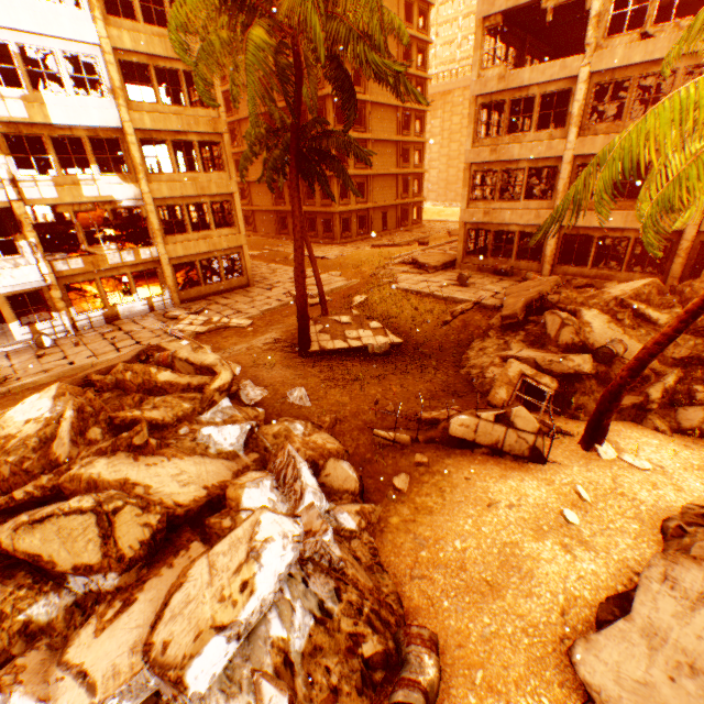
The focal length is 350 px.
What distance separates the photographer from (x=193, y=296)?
20.8 metres

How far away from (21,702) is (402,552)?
4.64 meters

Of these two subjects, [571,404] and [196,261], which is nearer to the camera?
[571,404]

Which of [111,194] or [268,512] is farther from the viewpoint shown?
[111,194]

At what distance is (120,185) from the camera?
16.8m

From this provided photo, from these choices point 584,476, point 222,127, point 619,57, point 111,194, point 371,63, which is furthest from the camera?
point 222,127

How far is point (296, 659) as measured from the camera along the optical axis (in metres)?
3.87

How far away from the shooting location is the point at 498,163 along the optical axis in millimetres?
18219

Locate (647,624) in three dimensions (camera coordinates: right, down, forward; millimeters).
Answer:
(3494, 3221, 4164)

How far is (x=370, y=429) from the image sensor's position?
9102mm

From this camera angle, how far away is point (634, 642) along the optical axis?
409 cm

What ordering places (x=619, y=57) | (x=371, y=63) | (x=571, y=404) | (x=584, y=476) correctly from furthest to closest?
(x=619, y=57), (x=571, y=404), (x=371, y=63), (x=584, y=476)

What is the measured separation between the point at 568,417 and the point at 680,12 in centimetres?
2319

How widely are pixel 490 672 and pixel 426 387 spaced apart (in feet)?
24.1

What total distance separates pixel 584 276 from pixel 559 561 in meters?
16.3

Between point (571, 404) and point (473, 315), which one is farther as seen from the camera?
point (473, 315)

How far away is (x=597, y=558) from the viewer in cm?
520

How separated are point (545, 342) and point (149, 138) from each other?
20035mm

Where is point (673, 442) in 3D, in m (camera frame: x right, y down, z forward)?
(7.57, 2.14, 8.28)

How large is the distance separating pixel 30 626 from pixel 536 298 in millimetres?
15501

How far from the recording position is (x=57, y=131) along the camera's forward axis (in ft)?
48.6

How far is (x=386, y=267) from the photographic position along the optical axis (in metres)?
23.4

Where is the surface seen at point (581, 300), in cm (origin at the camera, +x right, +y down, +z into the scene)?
(854, -190, 1311)
